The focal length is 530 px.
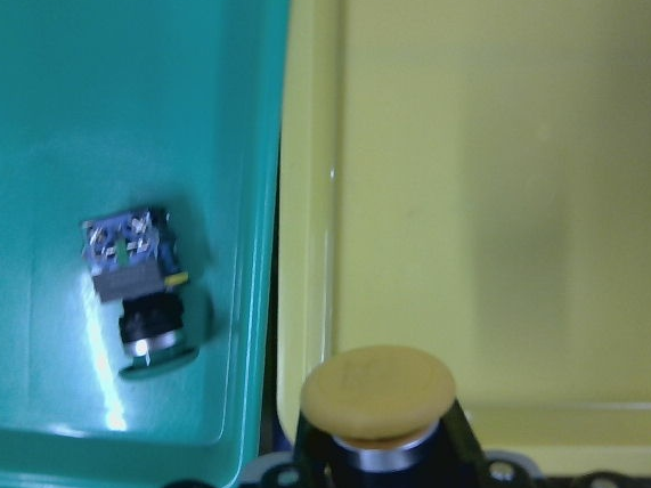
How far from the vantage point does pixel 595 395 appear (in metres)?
0.277

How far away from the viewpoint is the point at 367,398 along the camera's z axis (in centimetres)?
13.3

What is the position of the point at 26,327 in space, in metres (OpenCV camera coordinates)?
(-0.155, 0.044, 0.280)

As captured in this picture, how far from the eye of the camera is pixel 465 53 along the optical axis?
0.264 metres

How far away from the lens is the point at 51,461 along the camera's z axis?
27.1 cm

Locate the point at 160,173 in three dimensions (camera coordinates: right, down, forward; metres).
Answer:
(-0.084, -0.036, 0.271)

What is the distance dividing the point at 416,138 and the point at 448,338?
0.344ft

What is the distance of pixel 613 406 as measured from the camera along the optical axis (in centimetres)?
27.7

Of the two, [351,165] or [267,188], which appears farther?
[351,165]

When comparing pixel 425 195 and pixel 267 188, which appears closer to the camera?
pixel 267 188

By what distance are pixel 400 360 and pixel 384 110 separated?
0.157 m

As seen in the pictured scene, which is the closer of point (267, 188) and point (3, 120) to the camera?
point (267, 188)

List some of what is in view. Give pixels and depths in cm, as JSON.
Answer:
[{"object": "yellow tray", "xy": [486, 193], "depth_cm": 27.0}]

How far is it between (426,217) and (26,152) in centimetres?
20.6

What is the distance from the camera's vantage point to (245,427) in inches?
10.10

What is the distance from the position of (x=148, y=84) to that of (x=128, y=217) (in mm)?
70

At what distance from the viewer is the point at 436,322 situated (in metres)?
0.276

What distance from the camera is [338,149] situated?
0.268m
